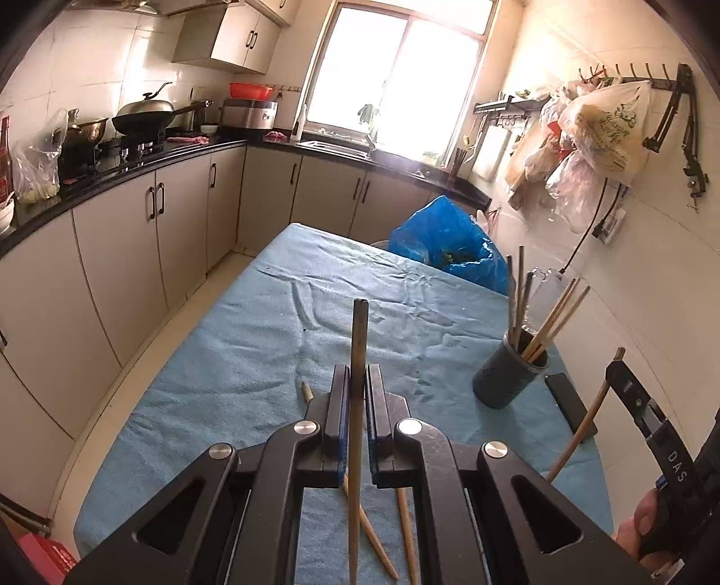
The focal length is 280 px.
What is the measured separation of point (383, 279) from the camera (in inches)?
21.70

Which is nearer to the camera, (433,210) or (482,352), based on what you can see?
(482,352)

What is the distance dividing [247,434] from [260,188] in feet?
5.140

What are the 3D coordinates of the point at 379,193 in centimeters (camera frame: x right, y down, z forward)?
(12.1, -59.7, 145.1)

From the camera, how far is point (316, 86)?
1619 mm

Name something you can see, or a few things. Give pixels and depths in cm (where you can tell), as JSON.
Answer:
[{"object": "tiled wall", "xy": [653, 288]}, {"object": "brown chopstick", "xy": [359, 342], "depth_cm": 11.6}, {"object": "blue cloth", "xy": [252, 360], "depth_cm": 31.0}, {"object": "dark grey utensil cup", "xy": [509, 378], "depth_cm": 32.2}]

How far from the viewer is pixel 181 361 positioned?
27.0cm

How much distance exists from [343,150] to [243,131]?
0.625 m

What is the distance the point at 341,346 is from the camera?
1.227 ft

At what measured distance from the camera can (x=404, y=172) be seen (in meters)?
1.413

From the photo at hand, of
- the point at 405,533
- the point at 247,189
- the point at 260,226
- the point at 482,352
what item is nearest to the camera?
the point at 405,533

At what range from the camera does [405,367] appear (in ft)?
1.239

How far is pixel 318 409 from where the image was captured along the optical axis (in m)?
0.091

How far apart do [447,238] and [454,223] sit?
0.056 metres

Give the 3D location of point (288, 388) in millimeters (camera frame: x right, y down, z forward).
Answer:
(-78, 100, 298)

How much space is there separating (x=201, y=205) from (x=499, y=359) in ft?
4.485

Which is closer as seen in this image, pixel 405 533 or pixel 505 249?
pixel 405 533

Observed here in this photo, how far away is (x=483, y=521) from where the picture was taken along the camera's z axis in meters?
0.050
